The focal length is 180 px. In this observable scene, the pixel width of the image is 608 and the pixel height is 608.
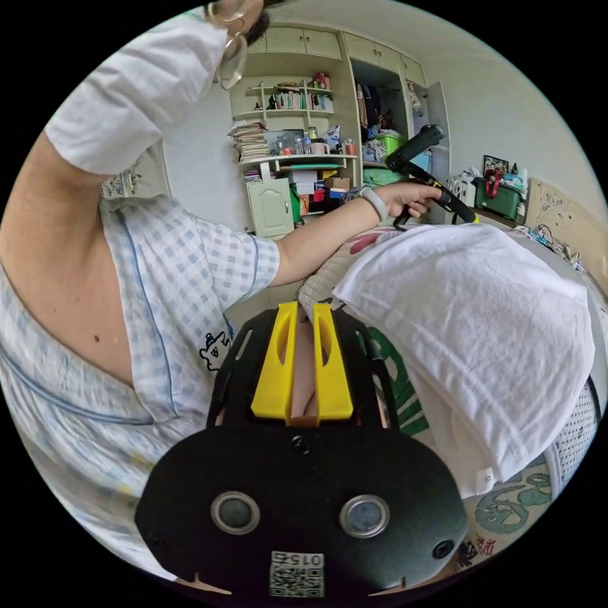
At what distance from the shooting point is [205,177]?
177.1 cm

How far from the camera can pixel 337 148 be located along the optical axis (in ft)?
5.547

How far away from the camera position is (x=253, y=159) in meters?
1.417
